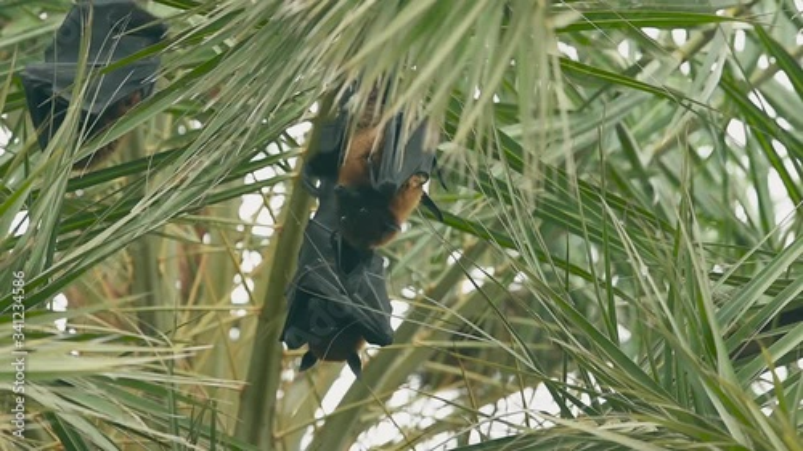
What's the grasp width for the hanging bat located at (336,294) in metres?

0.12

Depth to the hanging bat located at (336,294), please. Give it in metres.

3.28

